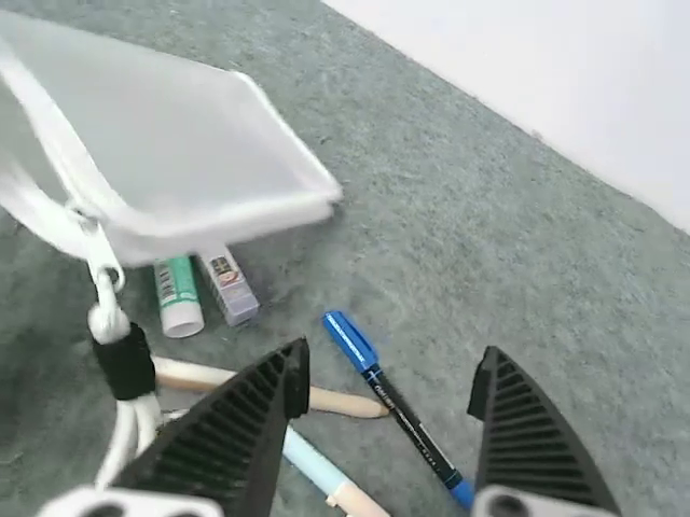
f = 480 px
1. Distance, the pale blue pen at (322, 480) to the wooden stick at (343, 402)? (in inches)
Around 1.6 in
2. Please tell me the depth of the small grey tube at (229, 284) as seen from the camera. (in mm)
Around 271 mm
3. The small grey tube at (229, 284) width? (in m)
Around 0.019 m
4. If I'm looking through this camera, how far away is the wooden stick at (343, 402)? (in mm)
Around 261 mm
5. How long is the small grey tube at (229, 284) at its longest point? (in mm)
Around 44 mm
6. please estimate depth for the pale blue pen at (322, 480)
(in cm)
Around 23.7 cm
